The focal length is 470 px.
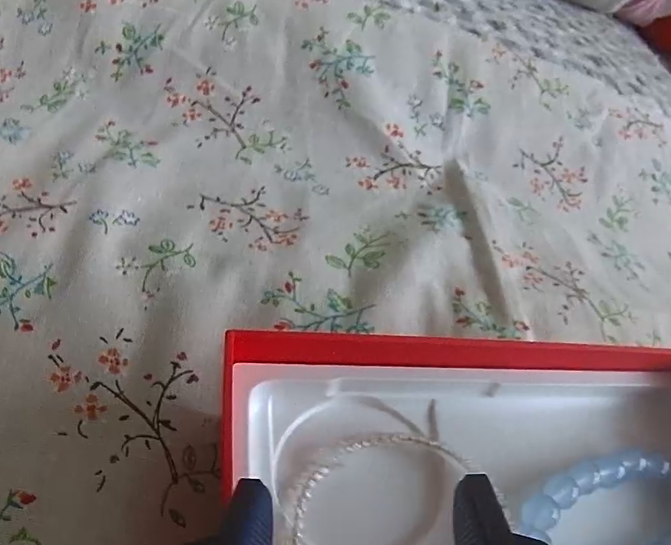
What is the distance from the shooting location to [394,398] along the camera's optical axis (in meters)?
0.174

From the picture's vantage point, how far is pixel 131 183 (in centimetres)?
26.6

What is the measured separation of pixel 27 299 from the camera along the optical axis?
0.661ft

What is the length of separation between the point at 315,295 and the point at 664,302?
0.215 metres

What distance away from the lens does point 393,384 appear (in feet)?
0.567

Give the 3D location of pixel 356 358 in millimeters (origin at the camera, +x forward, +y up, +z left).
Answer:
(166, -25, -6)

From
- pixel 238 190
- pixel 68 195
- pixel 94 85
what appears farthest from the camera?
pixel 94 85

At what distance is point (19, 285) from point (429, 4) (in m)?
0.352

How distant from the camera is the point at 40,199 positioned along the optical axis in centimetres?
24.0

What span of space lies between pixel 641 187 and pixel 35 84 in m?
0.428

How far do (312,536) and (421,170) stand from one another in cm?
24.3

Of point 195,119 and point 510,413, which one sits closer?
point 510,413

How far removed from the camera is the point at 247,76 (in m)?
0.335

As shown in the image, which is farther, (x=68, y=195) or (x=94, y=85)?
(x=94, y=85)

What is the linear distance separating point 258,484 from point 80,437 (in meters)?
0.096

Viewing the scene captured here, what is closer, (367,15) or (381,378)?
(381,378)

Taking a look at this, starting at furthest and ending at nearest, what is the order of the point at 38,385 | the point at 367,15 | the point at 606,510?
the point at 367,15 > the point at 38,385 > the point at 606,510

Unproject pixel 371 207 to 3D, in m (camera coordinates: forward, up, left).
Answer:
(0.304, 0.035, -0.020)

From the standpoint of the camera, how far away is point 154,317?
21.2 cm

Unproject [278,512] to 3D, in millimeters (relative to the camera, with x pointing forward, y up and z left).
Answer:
(146, -66, 17)

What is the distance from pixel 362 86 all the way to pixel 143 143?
0.138 m

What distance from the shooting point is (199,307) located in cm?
21.9

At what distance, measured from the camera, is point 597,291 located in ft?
0.920
